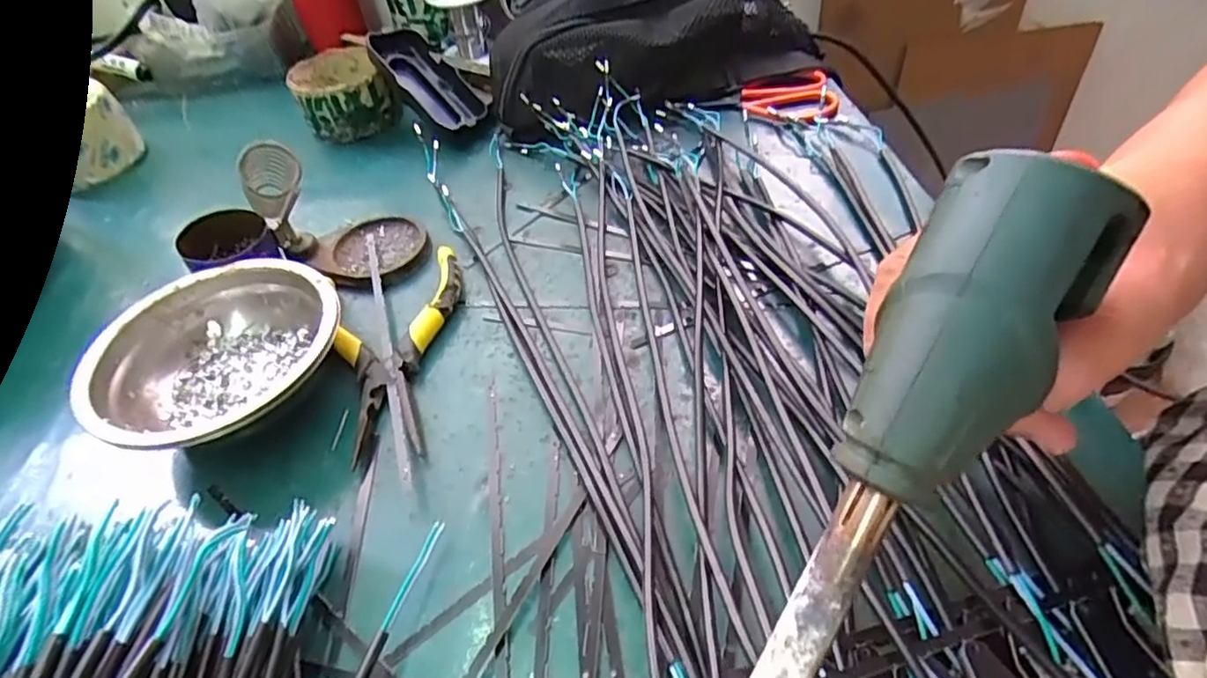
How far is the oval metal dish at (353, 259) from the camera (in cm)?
43.2
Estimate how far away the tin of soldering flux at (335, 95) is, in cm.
54.3
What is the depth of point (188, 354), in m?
0.336
